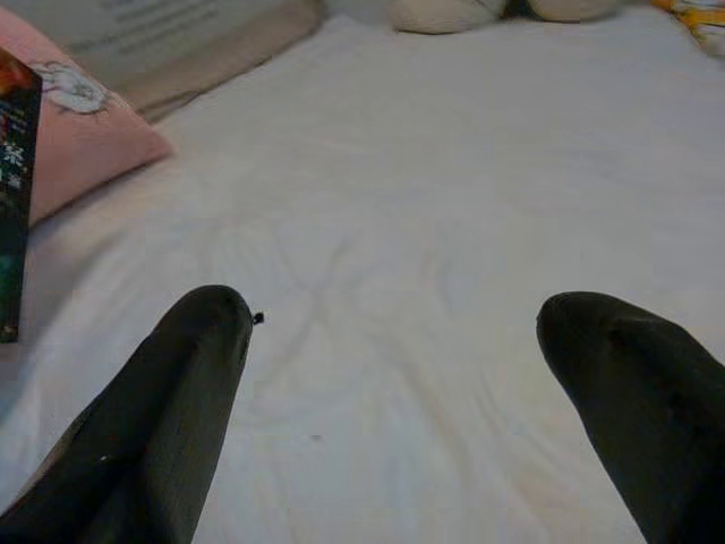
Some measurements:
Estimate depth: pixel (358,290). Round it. 0.37 m
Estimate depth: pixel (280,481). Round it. 0.26 m
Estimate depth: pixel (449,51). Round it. 0.94 m
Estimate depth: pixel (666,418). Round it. 0.07 m
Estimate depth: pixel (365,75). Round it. 0.88 m
